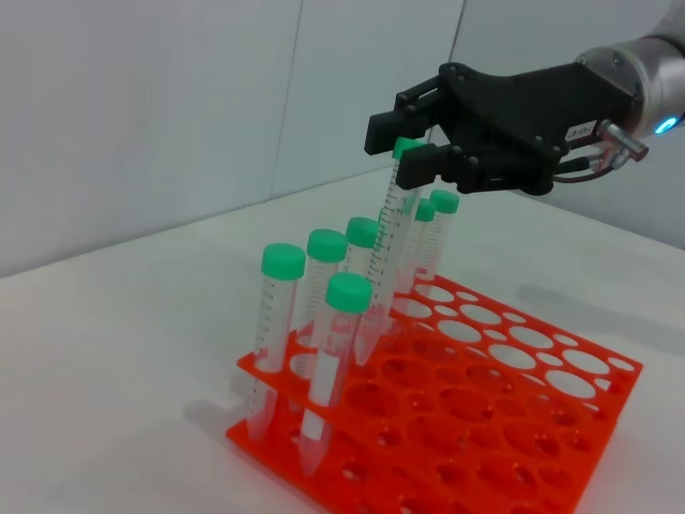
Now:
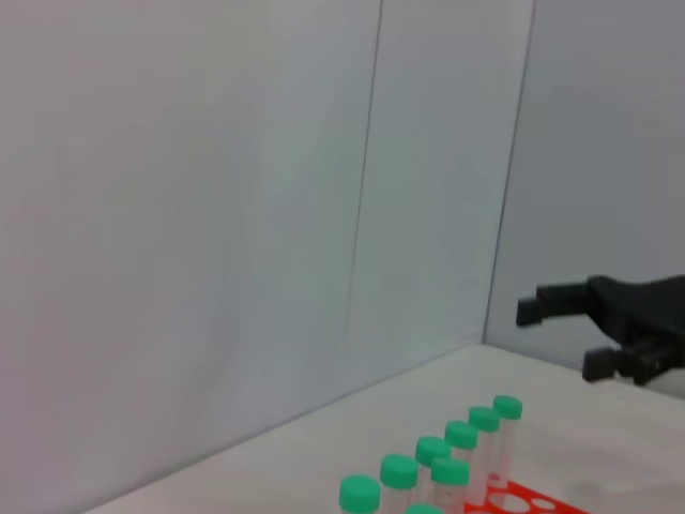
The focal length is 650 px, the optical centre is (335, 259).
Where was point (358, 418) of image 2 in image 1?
[290, 218]
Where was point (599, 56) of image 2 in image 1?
out of view
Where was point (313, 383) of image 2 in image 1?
[244, 180]
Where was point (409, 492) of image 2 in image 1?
[336, 265]
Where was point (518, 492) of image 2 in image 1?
[444, 285]
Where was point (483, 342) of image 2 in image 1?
hidden
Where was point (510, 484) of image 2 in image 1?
[436, 278]
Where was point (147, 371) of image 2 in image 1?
[55, 139]
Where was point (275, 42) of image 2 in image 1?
out of view
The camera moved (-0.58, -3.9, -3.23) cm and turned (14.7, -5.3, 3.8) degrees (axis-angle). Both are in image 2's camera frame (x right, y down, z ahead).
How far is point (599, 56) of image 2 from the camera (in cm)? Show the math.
In image 1: out of view, so can't triangulate
Depth ≈ 95.0 cm
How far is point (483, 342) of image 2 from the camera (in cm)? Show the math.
In image 1: hidden, so can't triangulate
Depth ≈ 107.2 cm
